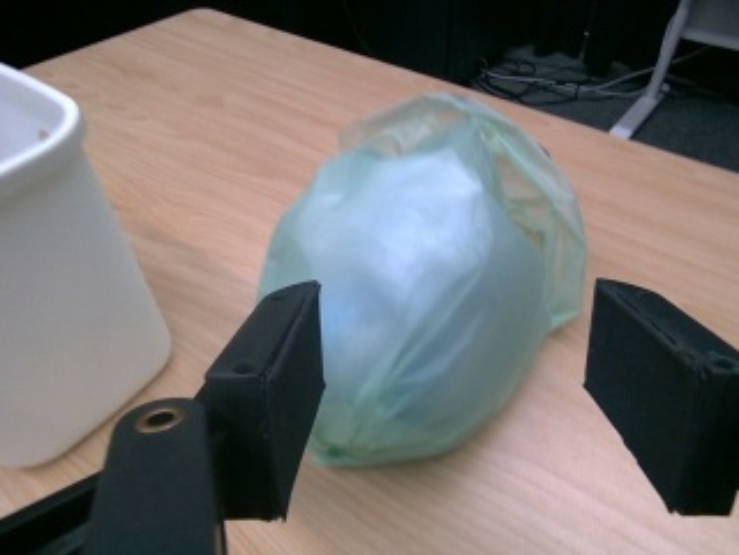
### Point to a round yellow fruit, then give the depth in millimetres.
The camera can't see the round yellow fruit from here.

